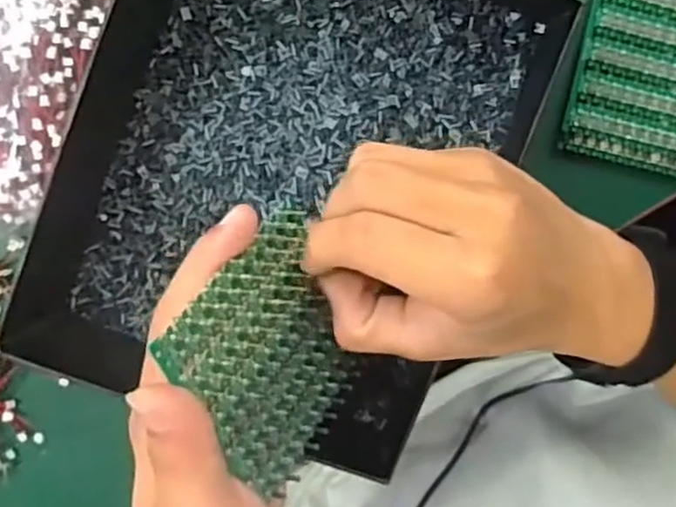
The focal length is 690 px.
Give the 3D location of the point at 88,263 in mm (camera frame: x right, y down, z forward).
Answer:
(-122, 4, 364)

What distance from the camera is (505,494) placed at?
0.366 metres

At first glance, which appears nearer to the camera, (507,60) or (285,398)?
(285,398)

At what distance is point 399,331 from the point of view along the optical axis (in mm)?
256

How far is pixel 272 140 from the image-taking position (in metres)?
0.329

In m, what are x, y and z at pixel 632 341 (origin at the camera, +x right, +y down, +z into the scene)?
(0.119, 0.036, 0.267)

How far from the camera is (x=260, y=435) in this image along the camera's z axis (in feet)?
0.849

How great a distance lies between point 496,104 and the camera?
1.087 feet

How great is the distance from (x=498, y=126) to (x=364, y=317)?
132 millimetres

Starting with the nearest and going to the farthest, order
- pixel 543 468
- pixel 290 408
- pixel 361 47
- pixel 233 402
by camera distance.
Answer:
pixel 233 402 < pixel 290 408 < pixel 361 47 < pixel 543 468

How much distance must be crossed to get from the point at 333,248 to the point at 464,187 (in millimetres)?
48

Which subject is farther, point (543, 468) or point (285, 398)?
point (543, 468)

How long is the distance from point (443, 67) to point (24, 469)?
327 mm

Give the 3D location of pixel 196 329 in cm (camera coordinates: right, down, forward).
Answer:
(-4.5, 2.4, 23.2)

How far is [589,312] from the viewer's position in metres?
0.254

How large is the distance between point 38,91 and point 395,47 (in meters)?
0.170

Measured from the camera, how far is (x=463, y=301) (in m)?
0.219

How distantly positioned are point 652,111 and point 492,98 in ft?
0.308

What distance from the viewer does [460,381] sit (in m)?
0.543

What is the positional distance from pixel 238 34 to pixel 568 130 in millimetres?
177

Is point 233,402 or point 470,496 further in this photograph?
point 470,496

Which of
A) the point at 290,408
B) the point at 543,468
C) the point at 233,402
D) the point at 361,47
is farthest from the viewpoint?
the point at 543,468

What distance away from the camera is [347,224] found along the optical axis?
22.9cm
